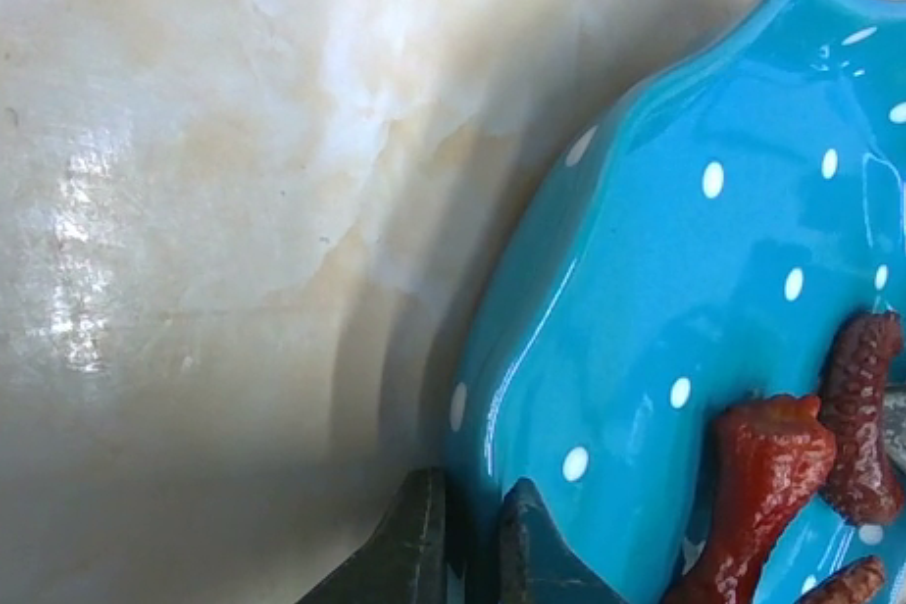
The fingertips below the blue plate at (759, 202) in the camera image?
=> Yes
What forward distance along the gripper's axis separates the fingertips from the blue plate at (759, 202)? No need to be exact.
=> 0.07 m
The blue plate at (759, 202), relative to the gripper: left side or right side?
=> Right
